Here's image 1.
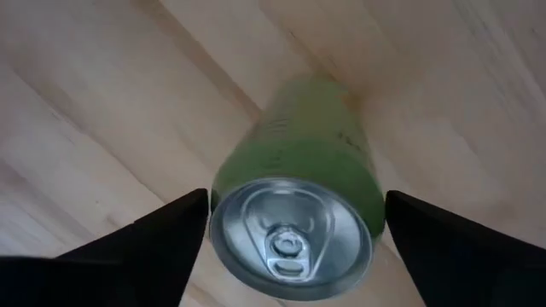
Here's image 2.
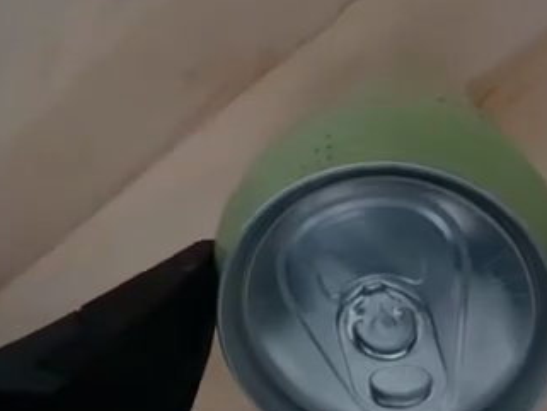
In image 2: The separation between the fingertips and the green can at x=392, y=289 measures 0.7 in.
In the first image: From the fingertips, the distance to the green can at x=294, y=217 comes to 0.7 in.
